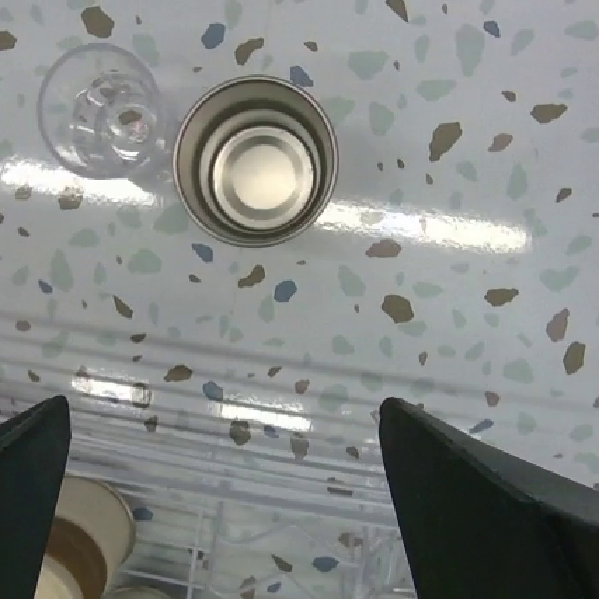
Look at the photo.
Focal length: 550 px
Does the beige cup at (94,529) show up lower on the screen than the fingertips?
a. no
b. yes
b
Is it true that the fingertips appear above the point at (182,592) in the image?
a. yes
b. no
a
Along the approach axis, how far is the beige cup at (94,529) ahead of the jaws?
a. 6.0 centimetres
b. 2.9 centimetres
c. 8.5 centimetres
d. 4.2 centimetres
d
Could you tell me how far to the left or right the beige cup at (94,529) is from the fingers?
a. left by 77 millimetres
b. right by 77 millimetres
a
